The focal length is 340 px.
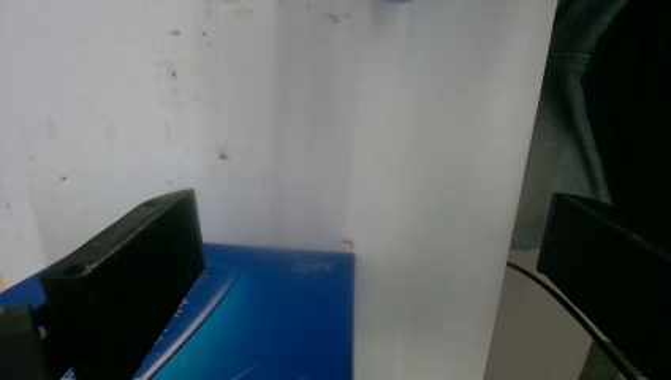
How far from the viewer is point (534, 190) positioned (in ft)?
1.20

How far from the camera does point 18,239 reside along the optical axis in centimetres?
33.5

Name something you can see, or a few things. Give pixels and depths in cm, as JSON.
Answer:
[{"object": "blue box", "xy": [261, 315], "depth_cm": 22.5}, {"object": "white mat", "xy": [317, 119], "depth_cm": 27.8}]

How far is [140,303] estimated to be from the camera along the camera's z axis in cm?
7.1

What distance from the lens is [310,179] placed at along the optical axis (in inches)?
11.60

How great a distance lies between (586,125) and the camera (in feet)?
1.14

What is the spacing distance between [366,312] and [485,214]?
144mm

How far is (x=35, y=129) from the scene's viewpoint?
0.30 m

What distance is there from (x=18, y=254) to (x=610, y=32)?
0.61 m

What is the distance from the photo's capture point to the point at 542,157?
0.37m

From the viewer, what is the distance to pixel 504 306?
1.01 meters

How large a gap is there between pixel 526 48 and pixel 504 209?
0.421 feet

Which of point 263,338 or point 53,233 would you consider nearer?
point 263,338

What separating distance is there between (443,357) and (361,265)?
13.2 centimetres

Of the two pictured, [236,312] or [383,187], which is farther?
[383,187]

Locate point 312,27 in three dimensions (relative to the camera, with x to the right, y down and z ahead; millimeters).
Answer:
(-16, -122, 257)

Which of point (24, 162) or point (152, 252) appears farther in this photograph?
point (24, 162)

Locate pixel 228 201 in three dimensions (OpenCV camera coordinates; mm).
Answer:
(-94, 11, 306)
